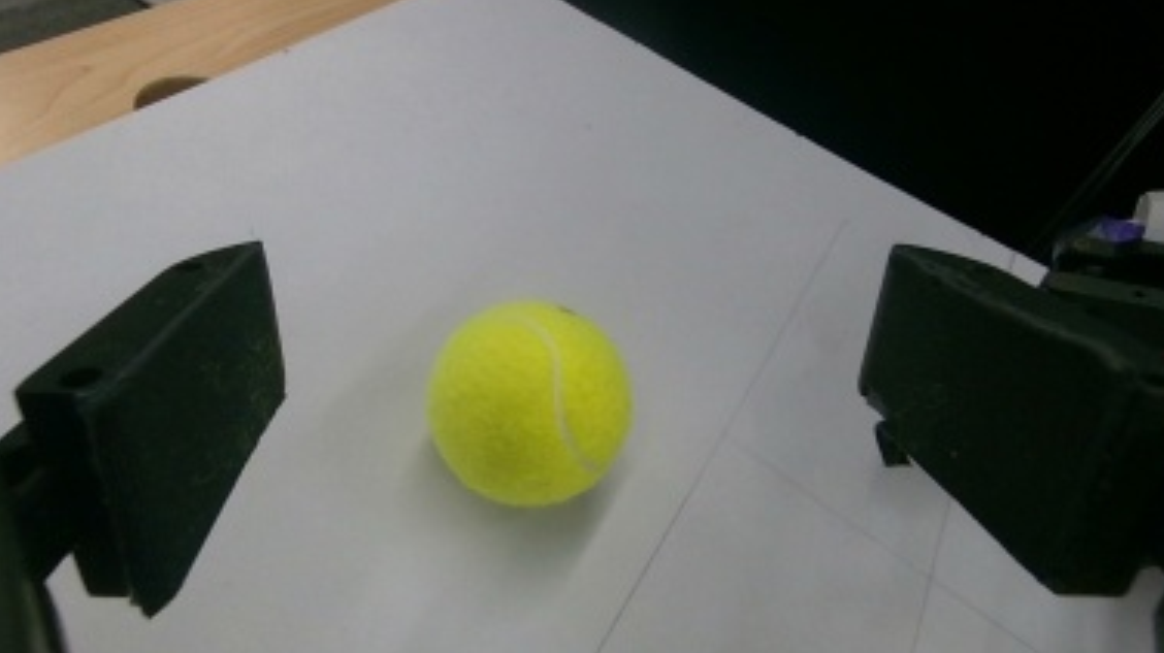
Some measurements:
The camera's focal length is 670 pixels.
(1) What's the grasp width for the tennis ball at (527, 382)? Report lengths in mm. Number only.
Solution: 62
